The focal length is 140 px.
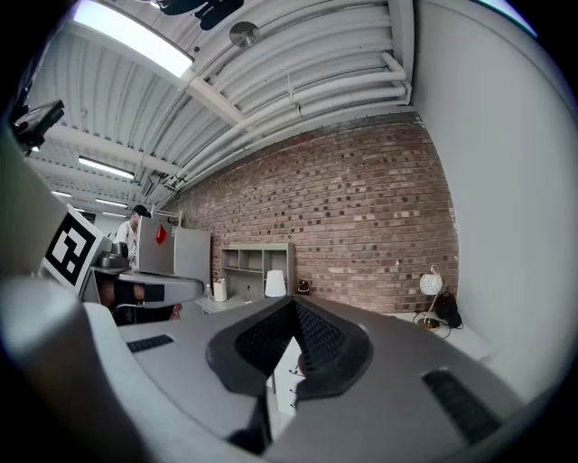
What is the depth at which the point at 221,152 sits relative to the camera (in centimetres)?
156.8

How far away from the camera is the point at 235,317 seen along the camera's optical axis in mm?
69

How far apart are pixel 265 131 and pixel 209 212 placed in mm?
1469

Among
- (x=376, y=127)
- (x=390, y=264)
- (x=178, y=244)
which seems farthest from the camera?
(x=178, y=244)

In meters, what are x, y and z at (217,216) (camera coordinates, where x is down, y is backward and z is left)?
(-0.207, -1.855, 1.085)

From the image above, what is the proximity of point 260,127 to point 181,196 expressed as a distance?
8.946ft

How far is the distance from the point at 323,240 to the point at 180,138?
2664 millimetres

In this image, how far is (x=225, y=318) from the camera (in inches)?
2.61

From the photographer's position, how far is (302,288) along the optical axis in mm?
1055

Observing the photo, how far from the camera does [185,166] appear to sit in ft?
5.841

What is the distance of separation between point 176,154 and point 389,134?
10.645 ft

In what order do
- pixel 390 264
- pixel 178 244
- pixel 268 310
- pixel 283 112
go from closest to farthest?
pixel 268 310 → pixel 390 264 → pixel 283 112 → pixel 178 244

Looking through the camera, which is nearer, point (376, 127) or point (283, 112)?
point (376, 127)

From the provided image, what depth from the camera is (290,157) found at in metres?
1.391

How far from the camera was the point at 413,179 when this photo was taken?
84.6cm

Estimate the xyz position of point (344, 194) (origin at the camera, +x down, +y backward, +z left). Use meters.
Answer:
(-0.304, -1.097, -0.454)

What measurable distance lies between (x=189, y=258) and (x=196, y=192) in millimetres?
1503

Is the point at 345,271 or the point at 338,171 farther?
the point at 338,171

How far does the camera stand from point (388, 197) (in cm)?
93.4

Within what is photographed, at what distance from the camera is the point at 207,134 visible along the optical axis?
1.602 m

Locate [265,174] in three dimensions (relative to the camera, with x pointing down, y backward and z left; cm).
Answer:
(-65.4, -152.1, 30.6)

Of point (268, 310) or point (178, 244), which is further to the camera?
point (178, 244)

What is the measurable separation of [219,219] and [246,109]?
150.4 cm
